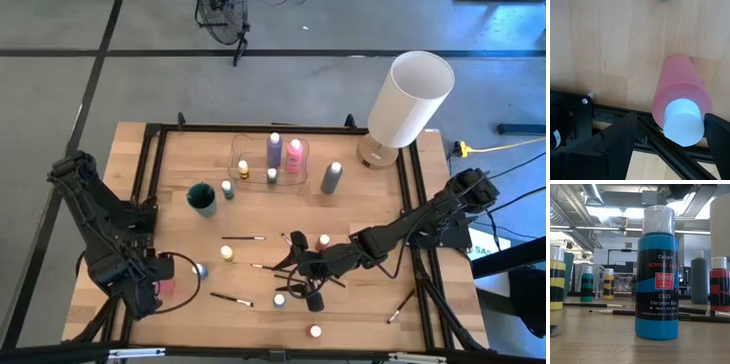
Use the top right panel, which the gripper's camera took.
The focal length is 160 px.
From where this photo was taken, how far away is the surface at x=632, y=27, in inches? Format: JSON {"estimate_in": 9.5}
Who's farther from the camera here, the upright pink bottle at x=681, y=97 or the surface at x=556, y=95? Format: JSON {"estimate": "surface at x=556, y=95"}
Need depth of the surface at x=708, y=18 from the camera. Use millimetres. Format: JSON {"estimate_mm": 217}
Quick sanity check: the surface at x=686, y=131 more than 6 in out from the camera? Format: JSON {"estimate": false}
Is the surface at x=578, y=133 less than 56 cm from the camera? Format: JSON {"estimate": true}
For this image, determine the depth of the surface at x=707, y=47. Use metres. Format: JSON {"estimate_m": 0.230}
